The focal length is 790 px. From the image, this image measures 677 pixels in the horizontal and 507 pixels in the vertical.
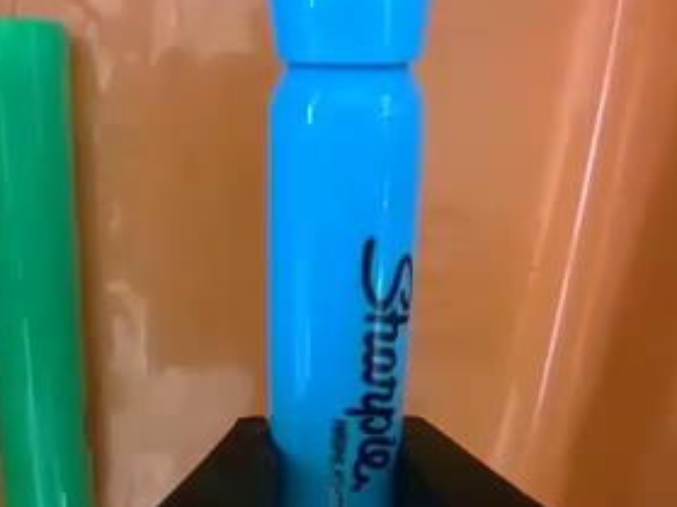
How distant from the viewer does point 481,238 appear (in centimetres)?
15.3

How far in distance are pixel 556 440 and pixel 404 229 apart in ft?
0.308

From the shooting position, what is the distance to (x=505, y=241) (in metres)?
0.153

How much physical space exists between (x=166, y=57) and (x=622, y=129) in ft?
0.274

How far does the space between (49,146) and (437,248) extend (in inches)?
2.86

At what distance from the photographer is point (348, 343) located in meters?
0.083

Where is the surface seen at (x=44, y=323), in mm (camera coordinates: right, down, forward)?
(-52, 12, 135)

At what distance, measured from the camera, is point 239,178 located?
14.6 centimetres

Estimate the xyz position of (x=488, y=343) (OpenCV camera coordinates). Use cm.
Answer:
(2.9, 1.8, 15.6)

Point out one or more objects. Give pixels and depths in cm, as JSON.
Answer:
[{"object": "blue marker", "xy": [340, 309], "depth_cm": 8.2}, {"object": "green marker", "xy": [25, 309], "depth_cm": 13.3}]

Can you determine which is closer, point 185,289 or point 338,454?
point 338,454

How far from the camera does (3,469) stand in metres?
0.138

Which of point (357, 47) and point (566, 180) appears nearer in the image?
point (357, 47)

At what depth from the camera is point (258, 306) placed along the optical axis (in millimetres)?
150

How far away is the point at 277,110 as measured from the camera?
0.082m

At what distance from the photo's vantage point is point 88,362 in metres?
0.148
